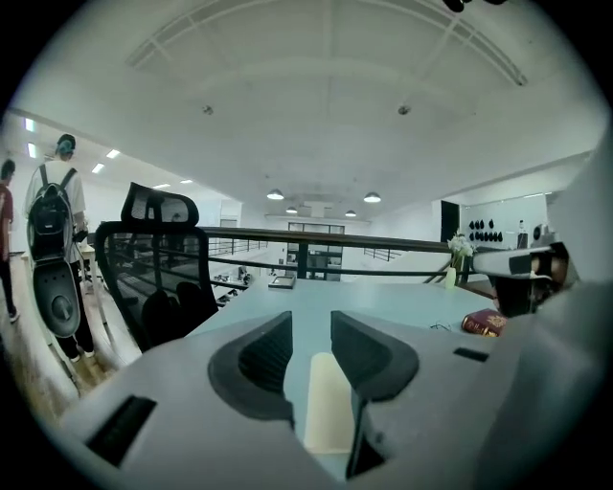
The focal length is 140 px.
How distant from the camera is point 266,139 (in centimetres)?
294.5

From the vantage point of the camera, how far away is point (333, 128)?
2.571 metres

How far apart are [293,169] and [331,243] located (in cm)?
391.3

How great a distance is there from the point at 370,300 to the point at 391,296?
4.80 inches

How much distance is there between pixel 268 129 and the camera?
8.775ft

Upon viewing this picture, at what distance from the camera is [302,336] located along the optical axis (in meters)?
0.313

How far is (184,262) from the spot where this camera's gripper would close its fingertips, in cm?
68.7

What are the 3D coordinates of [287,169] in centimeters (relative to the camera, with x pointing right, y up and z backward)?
(-62.4, 217.6, -402.1)

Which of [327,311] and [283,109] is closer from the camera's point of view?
[327,311]

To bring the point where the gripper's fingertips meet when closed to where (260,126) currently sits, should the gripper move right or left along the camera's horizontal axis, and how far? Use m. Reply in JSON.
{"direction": "left", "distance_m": 1.070}

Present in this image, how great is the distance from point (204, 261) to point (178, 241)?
166 mm

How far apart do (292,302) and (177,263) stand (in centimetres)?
50.8

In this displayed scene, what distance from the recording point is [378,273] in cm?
86.9

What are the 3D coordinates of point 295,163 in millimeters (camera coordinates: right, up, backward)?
(-375, 2254, -3779)

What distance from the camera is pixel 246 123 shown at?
2433mm

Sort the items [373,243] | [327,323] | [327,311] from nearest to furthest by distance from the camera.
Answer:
[327,323] < [327,311] < [373,243]

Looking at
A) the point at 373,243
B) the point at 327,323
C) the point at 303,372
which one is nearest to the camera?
the point at 303,372

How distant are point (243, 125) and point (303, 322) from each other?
3.736 metres

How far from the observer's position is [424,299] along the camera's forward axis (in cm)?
52.0

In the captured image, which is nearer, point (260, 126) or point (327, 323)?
point (327, 323)

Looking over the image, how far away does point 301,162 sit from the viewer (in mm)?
3755

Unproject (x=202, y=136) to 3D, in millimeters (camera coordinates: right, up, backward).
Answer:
(-2181, 2188, -2161)

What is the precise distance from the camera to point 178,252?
0.494m

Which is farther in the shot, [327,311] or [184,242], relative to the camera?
[184,242]

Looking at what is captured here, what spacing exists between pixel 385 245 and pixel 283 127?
3299 millimetres

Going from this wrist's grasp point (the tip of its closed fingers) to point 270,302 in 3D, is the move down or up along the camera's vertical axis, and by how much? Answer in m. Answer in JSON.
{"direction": "down", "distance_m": 0.158}

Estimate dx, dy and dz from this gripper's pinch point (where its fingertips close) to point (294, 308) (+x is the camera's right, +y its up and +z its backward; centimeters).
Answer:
(-5.5, -16.6, -34.0)
